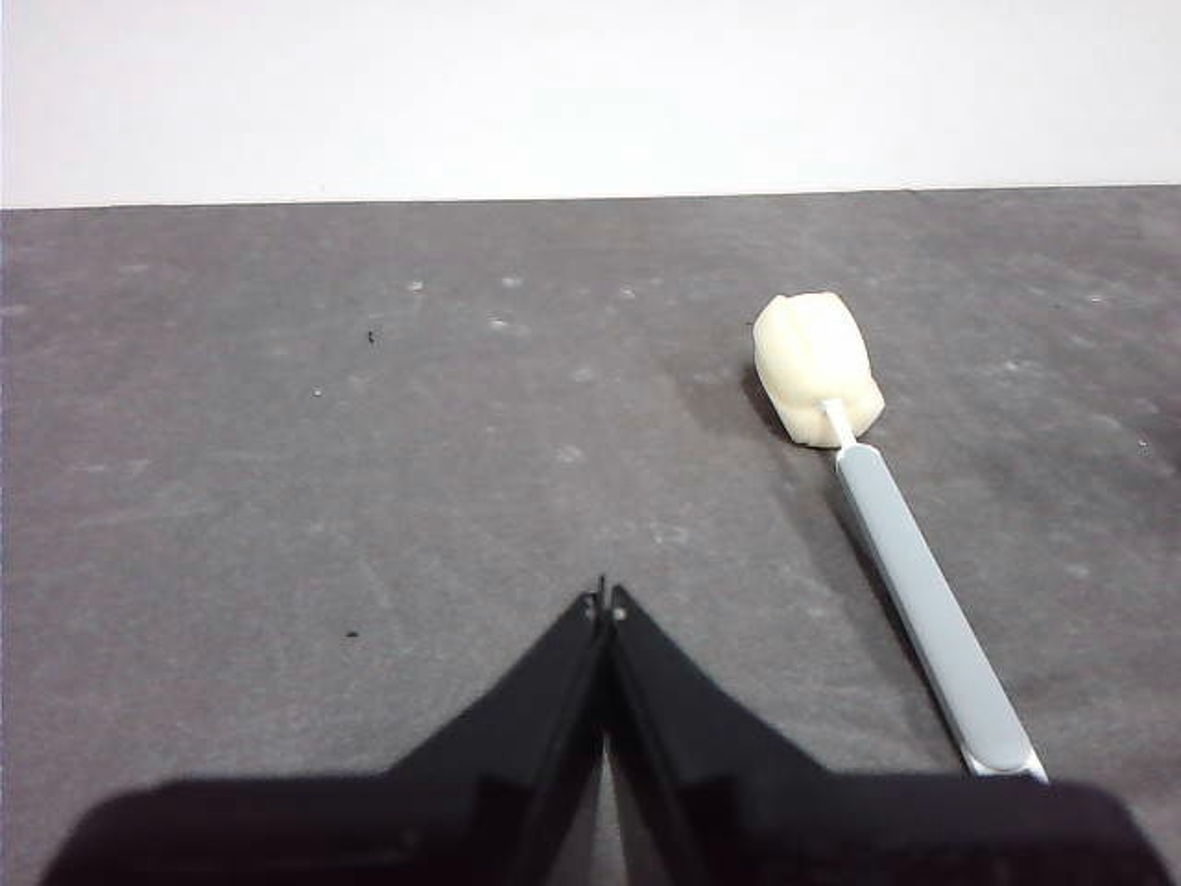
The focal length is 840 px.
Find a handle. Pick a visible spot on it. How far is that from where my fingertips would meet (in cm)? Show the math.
Where the fingertips would meet: pixel (603, 613), depth: about 13.3 cm
Handle: pixel (993, 742), depth: about 25.0 cm
Forward = object depth - fingertip depth = 25.0 - 13.3 = 11.7 cm
Right of the fingertips: about 11.6 cm
Down from the fingertips: about 6.2 cm
Total distance = sqrt(forward^2 + right^2 + down^2) = sqrt(11.7^2 + 11.6^2 + 6.2^2) = 17.6 cm
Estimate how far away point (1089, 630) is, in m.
0.308
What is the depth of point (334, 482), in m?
0.369
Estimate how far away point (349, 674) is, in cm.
27.6
